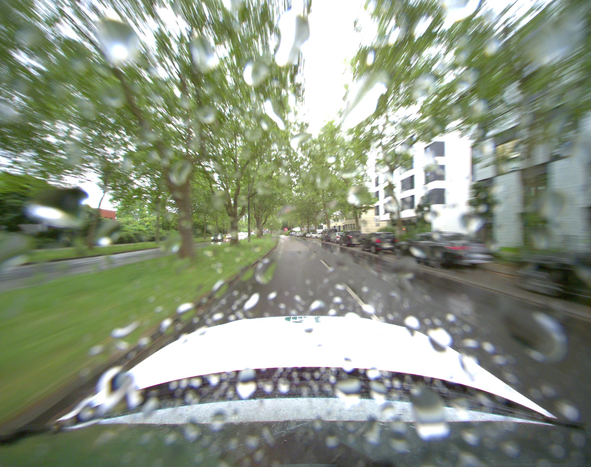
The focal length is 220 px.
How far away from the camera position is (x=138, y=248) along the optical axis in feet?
76.7

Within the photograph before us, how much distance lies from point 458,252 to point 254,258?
356 inches

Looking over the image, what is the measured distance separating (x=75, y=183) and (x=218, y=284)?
26.1 meters

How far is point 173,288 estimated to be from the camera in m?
5.25

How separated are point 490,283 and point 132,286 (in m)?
9.04

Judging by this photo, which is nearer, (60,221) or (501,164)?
(501,164)

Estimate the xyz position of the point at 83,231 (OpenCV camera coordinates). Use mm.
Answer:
(-28381, -150, 29011)

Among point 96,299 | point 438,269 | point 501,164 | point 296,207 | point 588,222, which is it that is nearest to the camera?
point 96,299

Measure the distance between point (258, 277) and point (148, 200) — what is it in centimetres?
3101

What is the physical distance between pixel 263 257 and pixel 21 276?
1025cm

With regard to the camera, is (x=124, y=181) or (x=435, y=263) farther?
(x=124, y=181)

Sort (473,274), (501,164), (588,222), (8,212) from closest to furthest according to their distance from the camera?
(473,274)
(501,164)
(588,222)
(8,212)

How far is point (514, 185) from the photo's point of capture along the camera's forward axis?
18742 millimetres

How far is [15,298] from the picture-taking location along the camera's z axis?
4.45m

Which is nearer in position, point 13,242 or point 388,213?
point 13,242

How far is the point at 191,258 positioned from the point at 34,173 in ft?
69.8

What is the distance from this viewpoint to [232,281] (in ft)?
23.3

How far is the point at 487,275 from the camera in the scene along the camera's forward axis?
23.3 ft

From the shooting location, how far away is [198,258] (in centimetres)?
958

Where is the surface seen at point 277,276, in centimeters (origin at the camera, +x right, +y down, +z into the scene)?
(-79, 156, 785)

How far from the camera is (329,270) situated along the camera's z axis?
8996 mm

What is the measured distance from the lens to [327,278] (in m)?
7.35

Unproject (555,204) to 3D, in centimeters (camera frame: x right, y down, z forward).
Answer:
(1835, -197, 1587)
